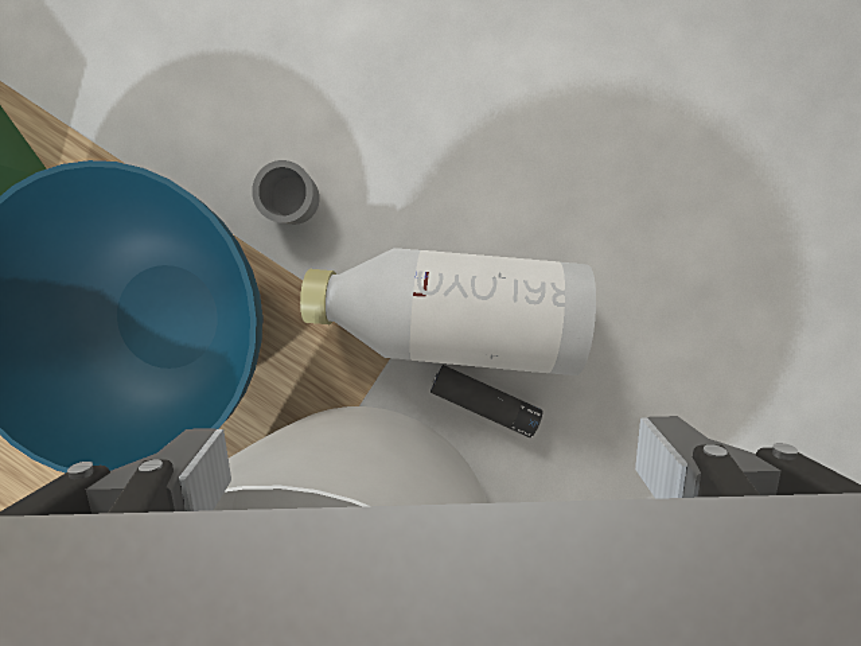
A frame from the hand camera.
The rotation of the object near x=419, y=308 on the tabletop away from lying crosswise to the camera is 5 degrees.
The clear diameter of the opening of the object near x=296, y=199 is 1 in.
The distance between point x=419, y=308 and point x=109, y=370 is 8 in.
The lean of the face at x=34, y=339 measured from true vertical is 30 degrees.
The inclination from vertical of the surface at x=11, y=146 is 0 degrees.
